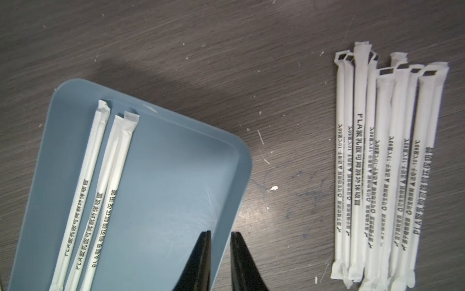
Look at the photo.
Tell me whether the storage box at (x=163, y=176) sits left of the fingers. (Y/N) Y
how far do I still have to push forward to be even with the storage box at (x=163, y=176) 8 centimeters more.
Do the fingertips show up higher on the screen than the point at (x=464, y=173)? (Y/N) N.
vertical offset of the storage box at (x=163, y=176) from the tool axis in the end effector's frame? Go 2 centimeters down.
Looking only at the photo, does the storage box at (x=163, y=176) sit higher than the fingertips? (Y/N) Y.
